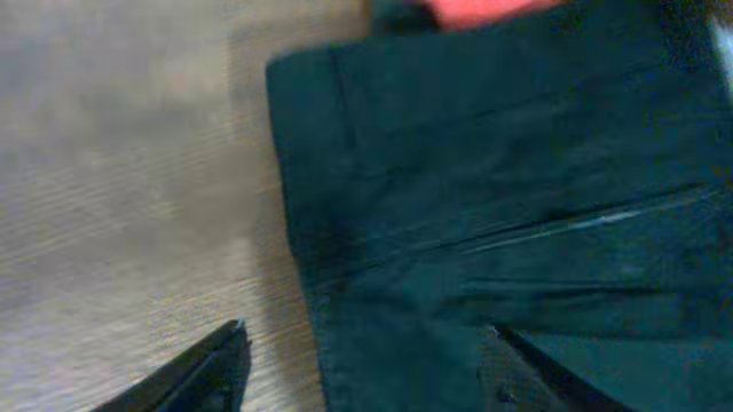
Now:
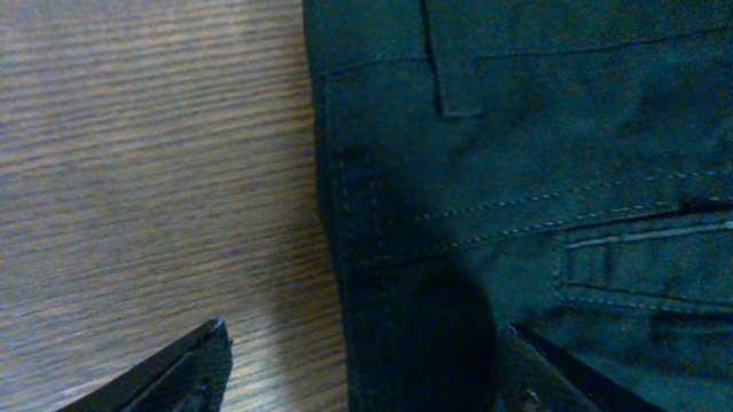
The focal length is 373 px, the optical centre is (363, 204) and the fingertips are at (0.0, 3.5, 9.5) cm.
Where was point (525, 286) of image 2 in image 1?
[437, 282]
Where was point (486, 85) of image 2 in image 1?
[391, 152]
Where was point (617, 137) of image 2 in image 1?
[490, 175]
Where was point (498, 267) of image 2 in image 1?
[415, 271]
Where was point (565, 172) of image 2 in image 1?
[455, 202]
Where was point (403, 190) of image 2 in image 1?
[341, 227]
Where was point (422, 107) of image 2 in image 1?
[348, 172]
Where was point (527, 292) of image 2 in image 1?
[439, 286]
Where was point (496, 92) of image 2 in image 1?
[399, 155]
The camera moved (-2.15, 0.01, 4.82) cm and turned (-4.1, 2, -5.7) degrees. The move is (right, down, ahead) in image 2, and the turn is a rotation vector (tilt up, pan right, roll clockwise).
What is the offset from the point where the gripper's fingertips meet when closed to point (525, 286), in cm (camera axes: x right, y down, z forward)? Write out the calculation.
Match in image 1: (437, 282)
Lens distortion: small
Corrected for the turn = (437, 282) rotated by (4.1, -2, 5.7) degrees = (416, 260)
Disparity in x = 416 - 525 = -109 px
Pixels from centre = 416 - 363 = 53 px
Depth = (focal length * move right - pixels from centre * move ahead) / disparity = (373 * (-2.15) - 53 * 4.82) / (-109) = (-801.95 - 255.46) / (-109) = -1057.41 / (-109) = 9.7 cm
Right of the camera = (x - centre x) * depth / focal length = (525 - 363) * 9.7 / 373 = 4.2 cm
Down from the camera = (y - centre y) * depth / focal length = (286 - 204) * 9.7 / 373 = 2.1 cm
Offset = (right, down, depth) - fingertips = (4.2, 2.1, 9.7) - (0.0, 3.5, 9.5) = (4.2, -1.4, 0.2) cm
If I closed now, would that point be between the fingertips? maybe
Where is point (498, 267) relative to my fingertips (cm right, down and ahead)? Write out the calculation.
Match in image 1: (415, 271)
Lens distortion: small
Corrected for the turn = (415, 271) rotated by (4.1, -2, 5.7) degrees = (396, 248)
Disparity in x = 396 - 498 = -102 px
Pixels from centre = 396 - 363 = 33 px
Depth = (focal length * move right - pixels from centre * move ahead) / disparity = (373 * (-2.15) - 33 * 4.82) / (-102) = (-801.95 - 159.06) / (-102) = -961.01 / (-102) = 9.4 cm
Right of the camera = (x - centre x) * depth / focal length = (498 - 363) * 9.4 / 373 = 3.4 cm
Down from the camera = (y - centre y) * depth / focal length = (267 - 204) * 9.4 / 373 = 1.6 cm
Offset = (right, down, depth) - fingertips = (3.4, 1.6, 9.4) - (0.0, 3.5, 9.5) = (3.4, -1.9, -0.1) cm
If I closed now, would that point be between the fingertips? maybe
